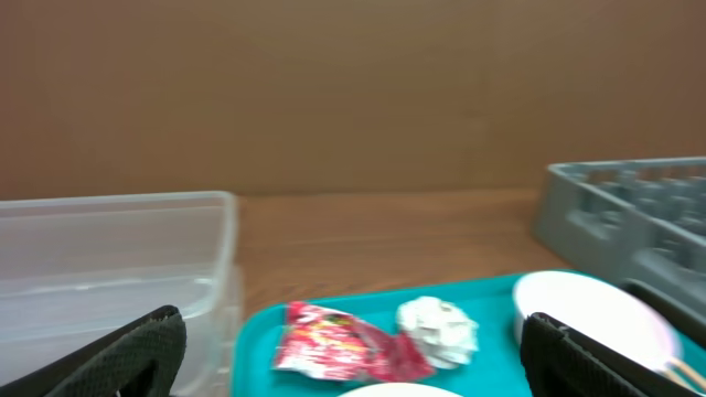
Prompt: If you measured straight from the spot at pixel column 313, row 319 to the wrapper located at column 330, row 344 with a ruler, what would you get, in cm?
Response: The distance is about 2.7cm.

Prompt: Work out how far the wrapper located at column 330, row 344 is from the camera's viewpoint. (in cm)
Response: Its depth is about 30.9cm.

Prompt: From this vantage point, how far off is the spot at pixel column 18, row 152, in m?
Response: It's roughly 0.548m from the lens.

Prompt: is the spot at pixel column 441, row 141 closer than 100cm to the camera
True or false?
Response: true

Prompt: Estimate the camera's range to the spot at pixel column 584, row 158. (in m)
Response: The depth is 0.702m.

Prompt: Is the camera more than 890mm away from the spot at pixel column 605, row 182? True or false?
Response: false

